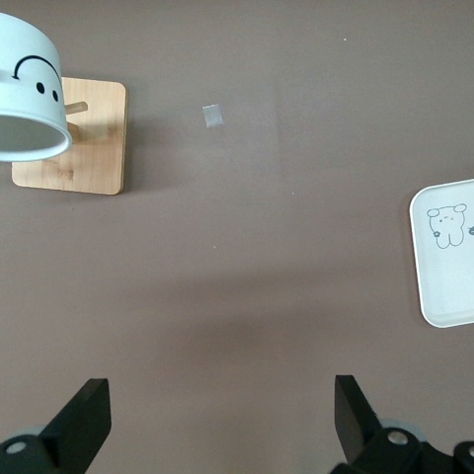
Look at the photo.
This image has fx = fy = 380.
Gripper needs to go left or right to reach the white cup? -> left
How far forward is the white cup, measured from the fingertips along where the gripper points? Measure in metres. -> 0.118
